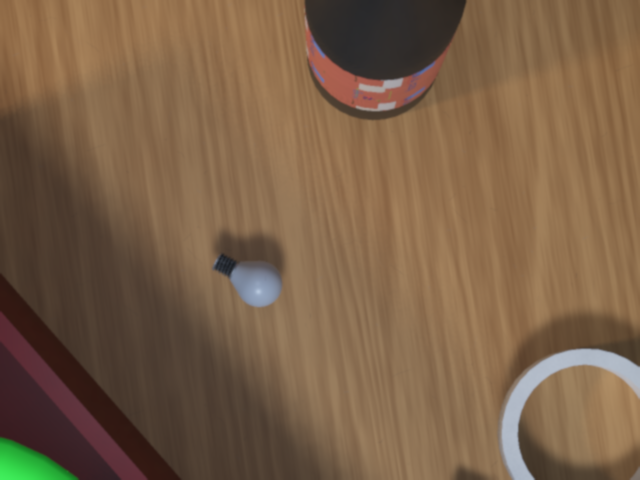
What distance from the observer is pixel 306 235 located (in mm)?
1015

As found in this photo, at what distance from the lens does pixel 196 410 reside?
1009mm

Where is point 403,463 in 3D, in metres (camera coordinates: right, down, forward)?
(0.047, 0.125, 1.007)

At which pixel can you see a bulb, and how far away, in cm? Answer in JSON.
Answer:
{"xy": [251, 279], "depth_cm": 98.8}

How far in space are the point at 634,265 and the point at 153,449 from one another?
0.289 metres

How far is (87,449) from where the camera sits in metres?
1.004

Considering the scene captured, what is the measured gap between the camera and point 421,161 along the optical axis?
101.7 cm

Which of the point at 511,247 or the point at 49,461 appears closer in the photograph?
the point at 49,461

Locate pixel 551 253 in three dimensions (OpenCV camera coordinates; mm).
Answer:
(130, 8, 1014)

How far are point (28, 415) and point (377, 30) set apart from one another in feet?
1.100

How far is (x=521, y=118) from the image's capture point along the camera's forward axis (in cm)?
101.9

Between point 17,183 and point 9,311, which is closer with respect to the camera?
point 9,311

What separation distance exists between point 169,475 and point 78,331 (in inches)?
3.97

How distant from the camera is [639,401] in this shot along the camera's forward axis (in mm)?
1009

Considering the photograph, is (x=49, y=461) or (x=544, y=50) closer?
(x=49, y=461)

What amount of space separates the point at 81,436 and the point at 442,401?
20.3 cm

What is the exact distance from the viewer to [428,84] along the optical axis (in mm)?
962

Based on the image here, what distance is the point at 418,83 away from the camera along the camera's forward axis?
915 mm
